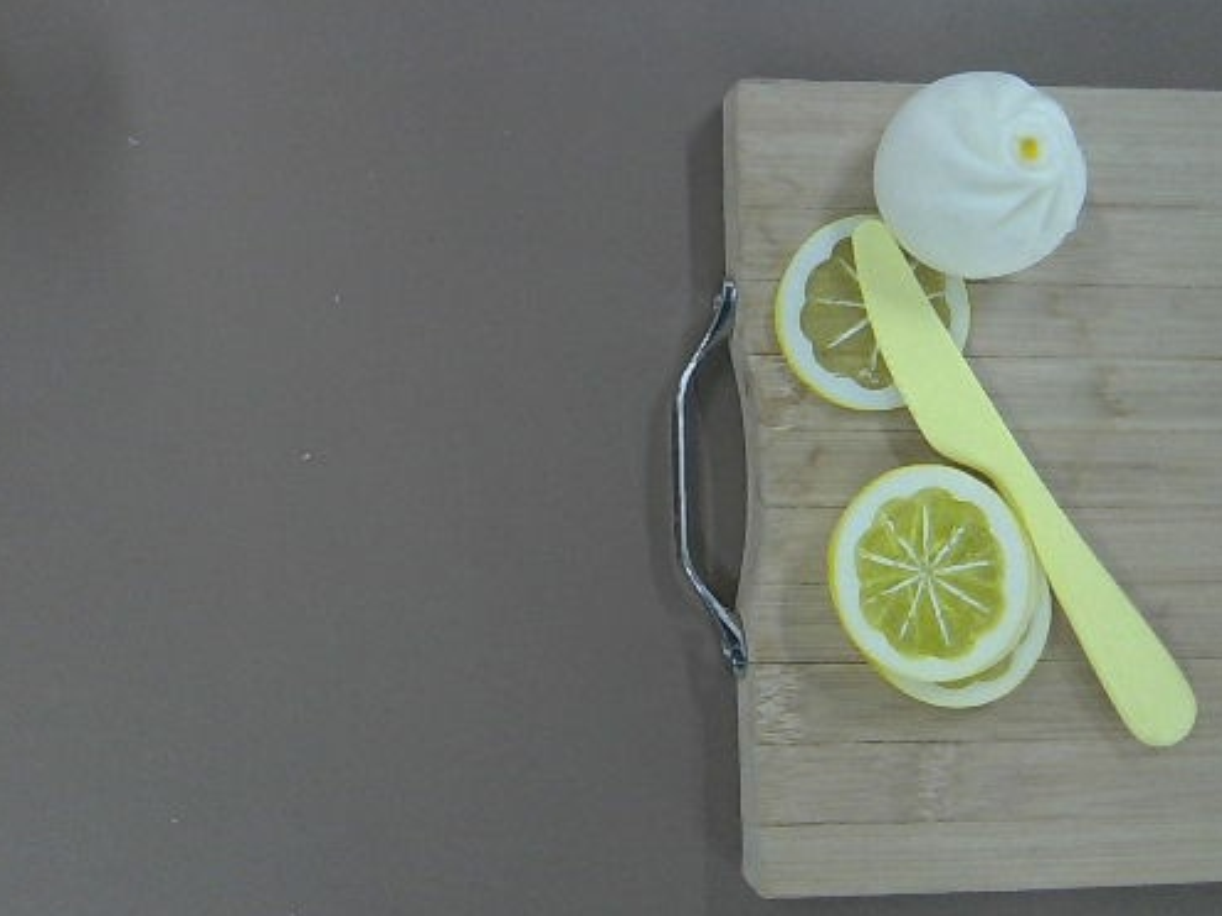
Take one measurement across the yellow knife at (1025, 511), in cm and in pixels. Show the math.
True size ≈ 16.7 cm
Opposite edges: (855, 256), (1177, 739)
Size in the image = √((1177 − 855)² + (739 − 256)²) = 580 px
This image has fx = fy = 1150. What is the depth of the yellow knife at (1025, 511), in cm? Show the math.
Distance = focal length × true size ÷ size in the image = 1150 × 16.7 ÷ 580 = 33.1 cm
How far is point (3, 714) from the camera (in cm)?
32.7
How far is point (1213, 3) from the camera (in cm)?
38.1
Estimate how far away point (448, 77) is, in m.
0.36
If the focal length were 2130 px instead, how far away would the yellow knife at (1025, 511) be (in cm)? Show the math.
Distance = focal length × true size ÷ size in the image = 2130 × 16.7 ÷ 580 = 61.3 cm
